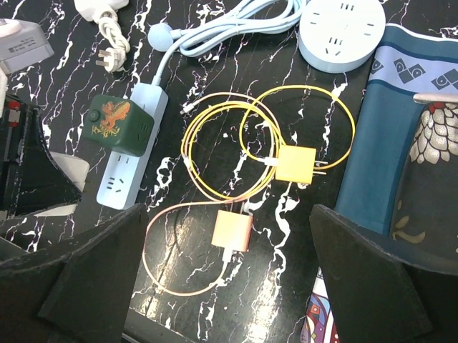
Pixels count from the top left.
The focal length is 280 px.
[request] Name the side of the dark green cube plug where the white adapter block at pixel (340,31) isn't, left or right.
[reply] left
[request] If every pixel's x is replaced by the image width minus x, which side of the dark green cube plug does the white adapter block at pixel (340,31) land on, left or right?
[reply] left
